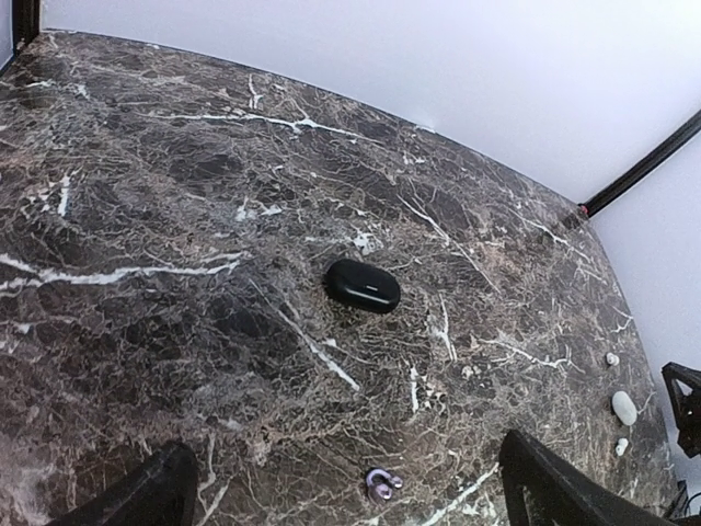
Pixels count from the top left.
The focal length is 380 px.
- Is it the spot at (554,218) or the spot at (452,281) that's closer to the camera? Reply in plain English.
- The spot at (452,281) is the nearer one.
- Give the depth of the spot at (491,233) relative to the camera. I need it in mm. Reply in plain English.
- Its depth is about 481mm.
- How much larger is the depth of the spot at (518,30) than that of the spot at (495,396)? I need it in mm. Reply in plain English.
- Depth difference is 94mm.
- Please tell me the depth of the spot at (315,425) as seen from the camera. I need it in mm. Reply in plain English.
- About 243mm.
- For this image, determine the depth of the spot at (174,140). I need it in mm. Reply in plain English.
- Roughly 307mm.
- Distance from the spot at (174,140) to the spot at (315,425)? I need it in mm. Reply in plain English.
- Close to 269mm.
